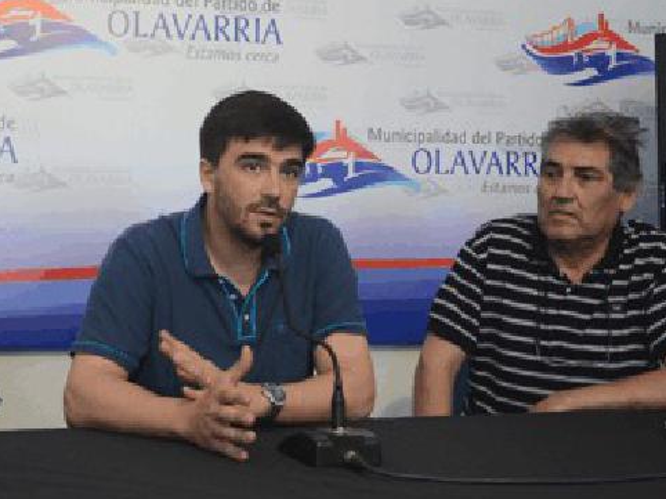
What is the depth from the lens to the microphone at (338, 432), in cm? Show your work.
Edges: (268, 237), (376, 466)
Physical size parallel to the image plane ≈ 34.7 cm
Apparent size = √((376 - 268)² + (466 - 237)²) = 253 px
Focal length ≈ 980 px
Depth = focal length × physical size / apparent size = 980 × 34.7 / 253 = 134.4 cm
